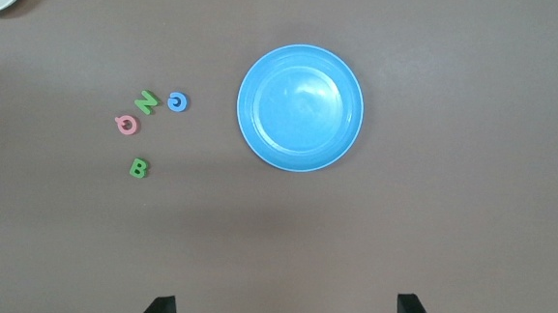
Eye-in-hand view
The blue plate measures 20.2cm across.
